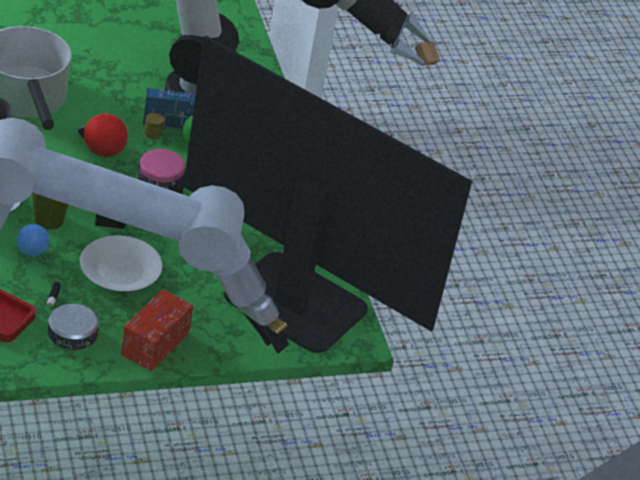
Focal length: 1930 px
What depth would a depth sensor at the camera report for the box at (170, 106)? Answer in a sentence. From the viewpoint of this photo, the box at (170, 106) is 3.7 metres away.
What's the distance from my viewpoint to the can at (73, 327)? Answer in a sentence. The range from the camera to the can at (73, 327) is 3.2 metres.
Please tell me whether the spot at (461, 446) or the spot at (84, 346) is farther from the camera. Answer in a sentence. Between the spot at (461, 446) and the spot at (84, 346), the more distant from the lens is the spot at (461, 446).
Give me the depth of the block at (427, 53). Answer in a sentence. The depth of the block at (427, 53) is 3.6 metres.
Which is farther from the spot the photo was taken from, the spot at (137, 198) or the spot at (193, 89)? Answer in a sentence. For the spot at (137, 198) versus the spot at (193, 89), the deeper object is the spot at (193, 89).
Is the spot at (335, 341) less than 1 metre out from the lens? Nope
